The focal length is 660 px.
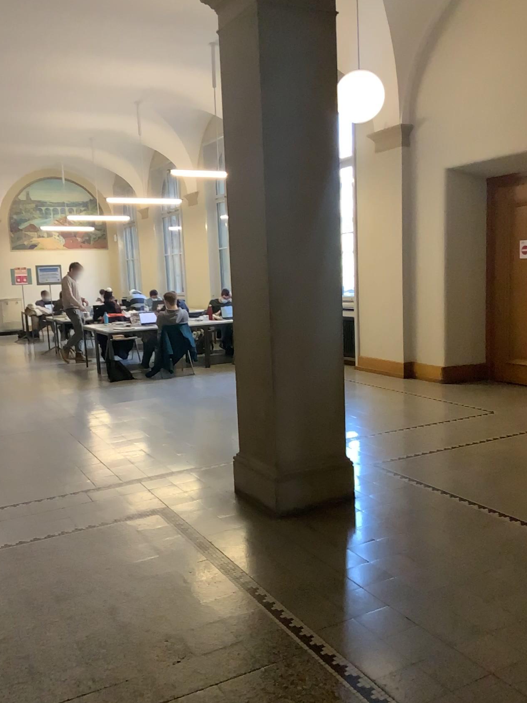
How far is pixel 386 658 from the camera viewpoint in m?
2.59

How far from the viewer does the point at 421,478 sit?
4.64m

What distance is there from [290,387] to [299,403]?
12 centimetres

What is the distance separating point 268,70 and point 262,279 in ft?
4.01

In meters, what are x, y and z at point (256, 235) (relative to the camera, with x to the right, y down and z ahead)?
(-0.04, -0.70, 3.98)

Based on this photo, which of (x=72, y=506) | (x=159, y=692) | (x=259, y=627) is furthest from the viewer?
(x=72, y=506)

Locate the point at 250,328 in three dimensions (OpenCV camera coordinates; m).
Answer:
(-0.08, -0.14, 4.15)

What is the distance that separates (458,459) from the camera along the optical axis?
4989 mm

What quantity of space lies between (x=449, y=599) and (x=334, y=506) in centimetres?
129

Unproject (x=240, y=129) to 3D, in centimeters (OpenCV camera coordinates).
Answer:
(-14, -136, 404)

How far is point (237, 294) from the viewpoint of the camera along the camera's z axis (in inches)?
163

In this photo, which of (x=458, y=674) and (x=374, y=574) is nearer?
(x=458, y=674)

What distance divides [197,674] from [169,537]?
1361 millimetres

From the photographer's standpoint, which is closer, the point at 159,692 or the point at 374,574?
the point at 159,692

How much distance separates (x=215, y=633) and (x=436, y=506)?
6.11ft

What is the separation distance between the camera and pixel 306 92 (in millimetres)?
4004

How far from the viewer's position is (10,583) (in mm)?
3362

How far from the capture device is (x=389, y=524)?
3.90m

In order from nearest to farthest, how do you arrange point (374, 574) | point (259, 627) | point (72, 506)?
point (259, 627) < point (374, 574) < point (72, 506)

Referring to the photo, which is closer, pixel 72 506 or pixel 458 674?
pixel 458 674

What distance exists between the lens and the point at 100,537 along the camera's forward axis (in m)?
3.91

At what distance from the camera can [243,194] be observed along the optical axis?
3980 mm

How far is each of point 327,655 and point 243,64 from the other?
10.6ft
